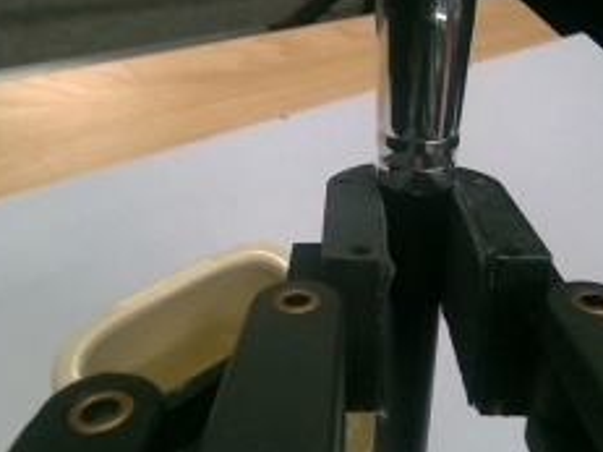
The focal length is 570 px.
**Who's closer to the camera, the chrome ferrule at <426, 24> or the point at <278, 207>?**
chrome ferrule at <426, 24>

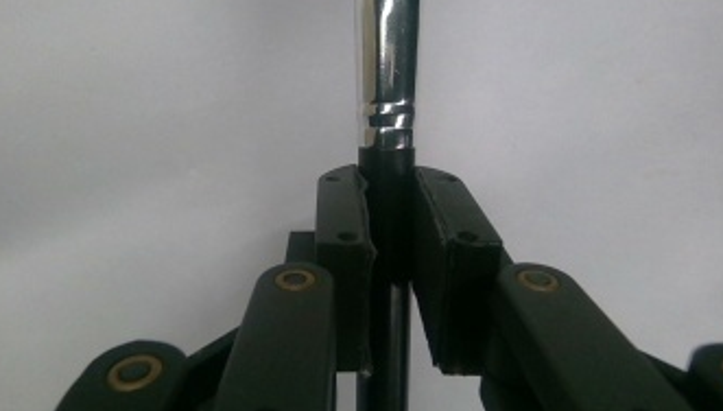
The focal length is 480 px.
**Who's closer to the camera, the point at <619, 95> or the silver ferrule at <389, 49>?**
silver ferrule at <389, 49>

